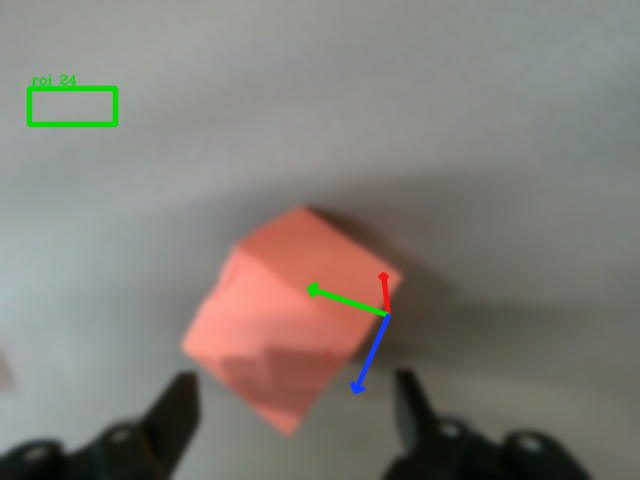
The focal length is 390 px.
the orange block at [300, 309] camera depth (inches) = 5.6
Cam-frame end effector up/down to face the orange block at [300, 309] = up
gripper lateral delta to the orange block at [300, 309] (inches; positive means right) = 0.1
